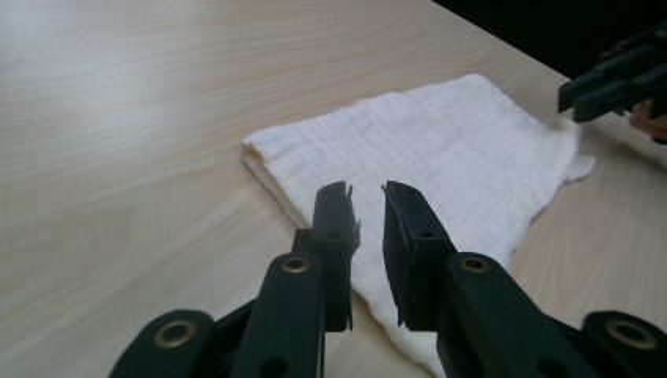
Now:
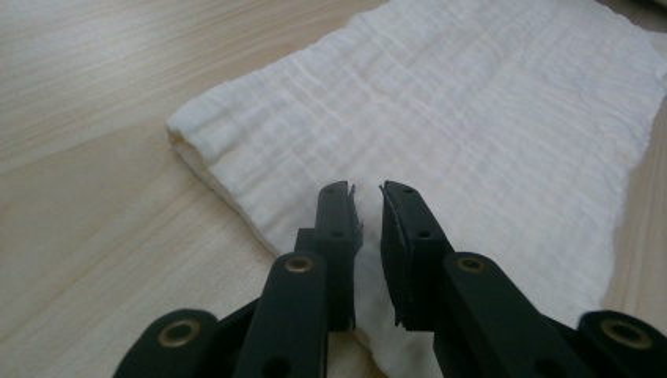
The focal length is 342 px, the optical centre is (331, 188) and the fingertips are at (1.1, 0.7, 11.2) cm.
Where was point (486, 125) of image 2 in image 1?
[437, 174]
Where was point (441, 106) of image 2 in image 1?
[408, 158]
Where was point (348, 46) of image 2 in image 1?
[353, 116]
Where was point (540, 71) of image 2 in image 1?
[481, 150]
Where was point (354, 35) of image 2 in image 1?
[358, 110]
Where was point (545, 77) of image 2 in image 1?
[483, 154]
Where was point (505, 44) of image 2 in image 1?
[459, 131]
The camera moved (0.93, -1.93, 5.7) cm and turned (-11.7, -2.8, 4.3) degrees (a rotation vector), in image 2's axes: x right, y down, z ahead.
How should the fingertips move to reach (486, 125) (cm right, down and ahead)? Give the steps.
Same point in image 1: (437, 174)
Lens distortion: too large to triangulate
Depth ≈ 14.1 cm
Right of the camera = (x - centre x) × depth / focal length = (486 - 331) × 14.1 / 342 = 6.4 cm
Down from the camera = (y - centre y) × depth / focal length = (125 - 188) × 14.1 / 342 = -2.6 cm
Offset = (right, down, depth) - fingertips = (6.4, -2.6, 14.1) - (1.1, 0.7, 11.2) = (5.3, -3.3, 2.9) cm
Between the fingers? no
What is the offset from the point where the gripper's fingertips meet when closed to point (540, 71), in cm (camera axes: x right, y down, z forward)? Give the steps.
Same point in image 1: (481, 150)
Lens distortion: small
With the camera's turn undone = (481, 150) rotated by (11.7, 2.8, -4.3) degrees = (503, 62)
Disparity in x = 503 - 540 = -37 px
Pixels from centre = 503 - 331 = 172 px
Depth = (focal length × move right - pixels from centre × move ahead) / disparity = (342 × 0.93 - 172 × 5.7) / (-37) = (318.06 - 980.4) / (-37) = -662.34 / (-37) = 17.9 cm
Right of the camera = (x - centre x) × depth / focal length = (540 - 331) × 17.9 / 342 = 10.9 cm
Down from the camera = (y - centre y) × depth / focal length = (71 - 188) × 17.9 / 342 = -6.1 cm
Offset = (right, down, depth) - fingertips = (10.9, -6.1, 17.9) - (1.1, 0.7, 11.2) = (9.8, -6.8, 6.7) cm
Between the fingers? no
